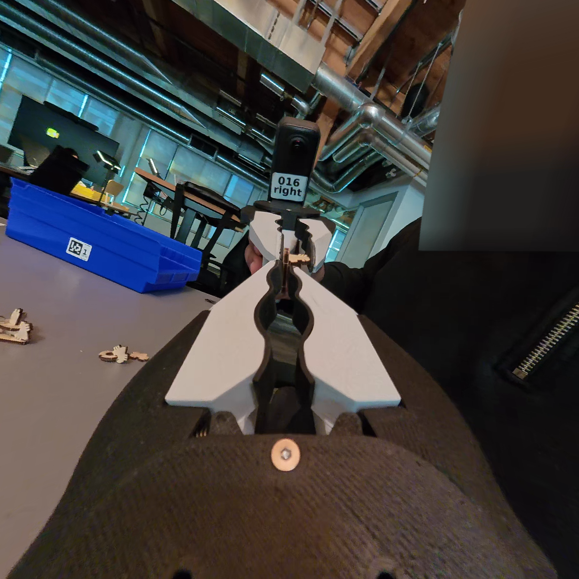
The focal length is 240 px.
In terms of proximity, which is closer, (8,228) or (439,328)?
(439,328)

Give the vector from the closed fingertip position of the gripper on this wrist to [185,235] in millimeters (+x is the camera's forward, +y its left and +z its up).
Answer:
(1544, 726, 362)

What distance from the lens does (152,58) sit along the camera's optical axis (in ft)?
12.12

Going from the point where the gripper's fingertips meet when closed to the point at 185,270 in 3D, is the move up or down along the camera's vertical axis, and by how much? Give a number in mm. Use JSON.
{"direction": "up", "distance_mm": 28}

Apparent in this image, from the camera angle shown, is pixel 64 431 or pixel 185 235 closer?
pixel 64 431

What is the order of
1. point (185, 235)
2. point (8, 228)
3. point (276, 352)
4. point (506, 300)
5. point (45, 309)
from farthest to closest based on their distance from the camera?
point (185, 235), point (276, 352), point (8, 228), point (45, 309), point (506, 300)

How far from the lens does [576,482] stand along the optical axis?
0.13 meters

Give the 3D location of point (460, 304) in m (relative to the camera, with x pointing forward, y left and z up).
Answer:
(0.232, -0.164, -0.014)

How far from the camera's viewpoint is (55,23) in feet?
11.73

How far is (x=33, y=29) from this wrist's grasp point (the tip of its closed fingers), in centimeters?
684.1

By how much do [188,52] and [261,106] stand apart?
1229 millimetres

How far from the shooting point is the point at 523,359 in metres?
0.17

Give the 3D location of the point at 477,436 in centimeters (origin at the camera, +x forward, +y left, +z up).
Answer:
(17.4, -13.4, -10.5)

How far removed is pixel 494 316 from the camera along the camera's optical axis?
20.5 cm

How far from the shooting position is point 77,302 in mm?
316

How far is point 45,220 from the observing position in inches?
16.96

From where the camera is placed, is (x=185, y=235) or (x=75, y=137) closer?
(x=185, y=235)

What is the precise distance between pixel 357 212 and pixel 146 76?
4097 millimetres

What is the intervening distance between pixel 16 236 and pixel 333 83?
9.318 ft

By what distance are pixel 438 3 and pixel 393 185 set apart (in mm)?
1641

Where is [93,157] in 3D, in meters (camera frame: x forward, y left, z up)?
(4.826, 3.903, 2.615)

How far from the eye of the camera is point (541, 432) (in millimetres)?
152

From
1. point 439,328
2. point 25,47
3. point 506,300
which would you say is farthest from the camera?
point 25,47

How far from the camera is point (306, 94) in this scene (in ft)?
9.41

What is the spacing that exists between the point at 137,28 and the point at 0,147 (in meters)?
3.20

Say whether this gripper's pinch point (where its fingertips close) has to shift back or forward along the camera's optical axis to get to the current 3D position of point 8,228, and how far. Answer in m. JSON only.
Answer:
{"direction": "forward", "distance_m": 0.283}

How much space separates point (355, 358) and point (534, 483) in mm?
168
